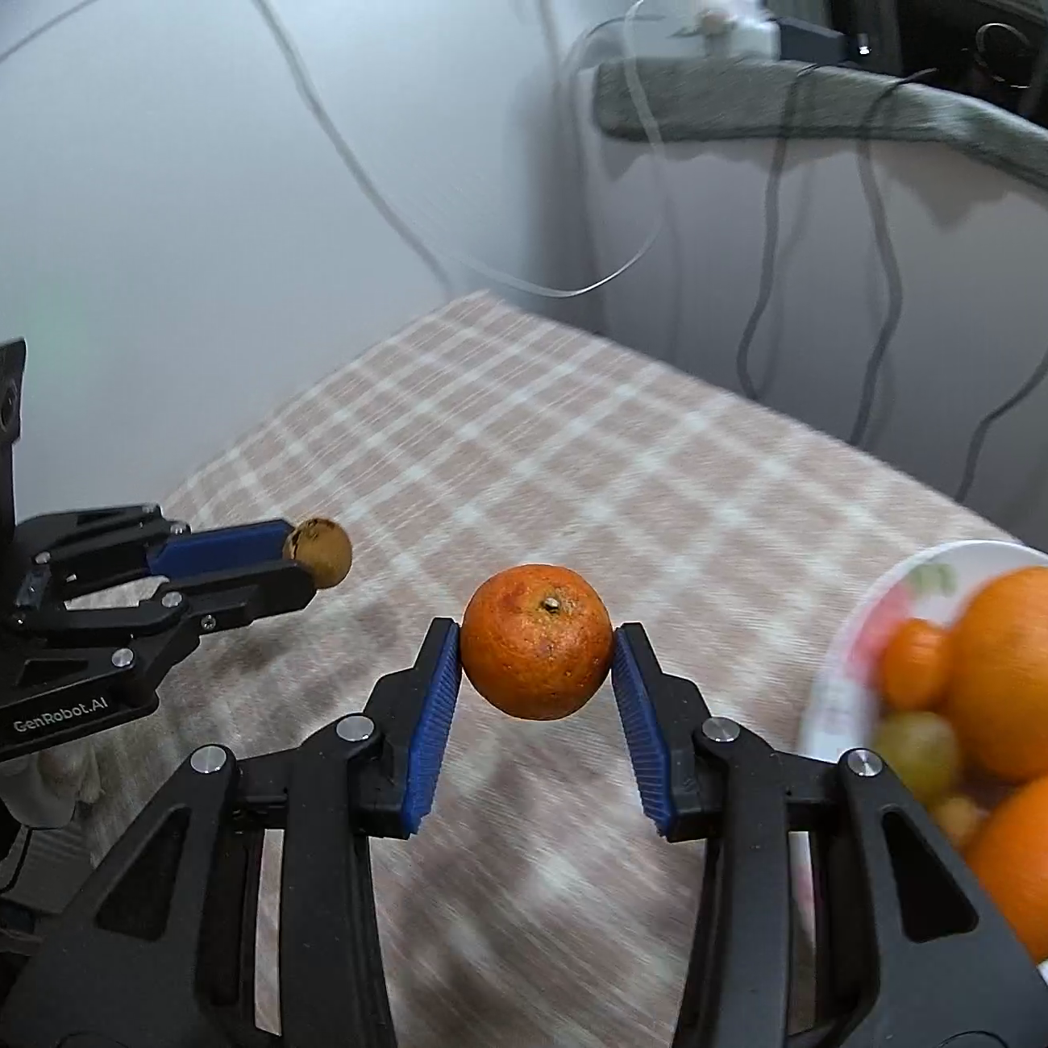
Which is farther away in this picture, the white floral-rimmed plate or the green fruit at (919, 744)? The white floral-rimmed plate.
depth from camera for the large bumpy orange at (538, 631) 10.6 centimetres.
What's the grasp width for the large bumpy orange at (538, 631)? 3.6 centimetres.
